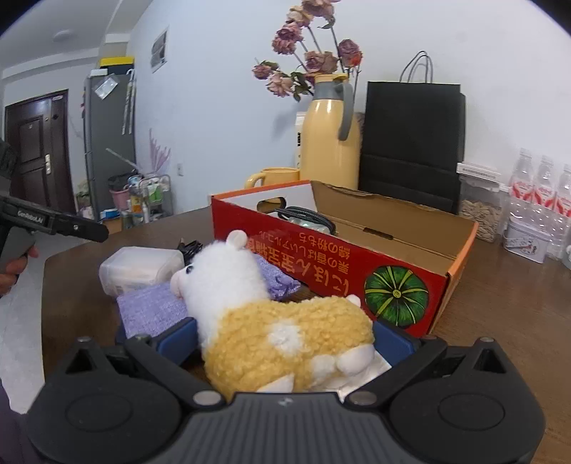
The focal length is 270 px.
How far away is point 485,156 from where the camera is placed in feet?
1.580

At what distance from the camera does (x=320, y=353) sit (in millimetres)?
108

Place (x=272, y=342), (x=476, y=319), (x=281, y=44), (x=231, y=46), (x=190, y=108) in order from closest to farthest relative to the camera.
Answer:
1. (x=272, y=342)
2. (x=476, y=319)
3. (x=281, y=44)
4. (x=231, y=46)
5. (x=190, y=108)

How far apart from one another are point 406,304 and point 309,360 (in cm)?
12.8

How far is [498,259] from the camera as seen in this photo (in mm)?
366

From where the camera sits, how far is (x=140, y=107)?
195.0 cm

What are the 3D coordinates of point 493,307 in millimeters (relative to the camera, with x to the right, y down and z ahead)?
(248, 59, 244)

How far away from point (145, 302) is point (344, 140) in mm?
484

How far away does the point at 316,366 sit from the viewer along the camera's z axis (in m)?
0.105

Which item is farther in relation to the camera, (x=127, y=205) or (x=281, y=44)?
(x=127, y=205)

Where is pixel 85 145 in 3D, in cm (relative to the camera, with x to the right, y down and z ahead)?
(-205.8, -115.1, 194.1)

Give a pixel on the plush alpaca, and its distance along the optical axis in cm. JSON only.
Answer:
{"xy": [286, 332], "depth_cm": 10.6}

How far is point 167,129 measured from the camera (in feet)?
5.276

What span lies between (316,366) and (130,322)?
152 millimetres

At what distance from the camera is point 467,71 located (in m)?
0.421

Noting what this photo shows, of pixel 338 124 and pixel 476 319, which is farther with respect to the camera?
pixel 338 124

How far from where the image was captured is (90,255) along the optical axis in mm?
364

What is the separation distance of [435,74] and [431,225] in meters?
0.474
